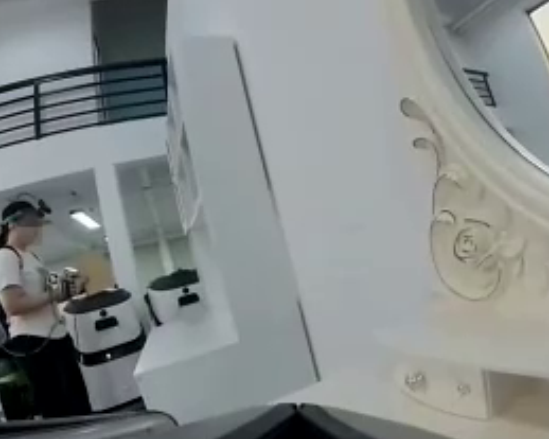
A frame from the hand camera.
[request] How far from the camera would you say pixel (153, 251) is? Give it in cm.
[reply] Depth: 333.3 centimetres.
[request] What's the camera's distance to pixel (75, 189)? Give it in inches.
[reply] Approximately 133.3 inches.
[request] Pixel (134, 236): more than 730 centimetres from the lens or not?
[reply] no
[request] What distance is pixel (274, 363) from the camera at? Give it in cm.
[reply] I'd estimate 105.9 centimetres.
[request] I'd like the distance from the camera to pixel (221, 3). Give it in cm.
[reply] Depth: 131.4 centimetres.
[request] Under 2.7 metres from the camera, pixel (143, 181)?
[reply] no
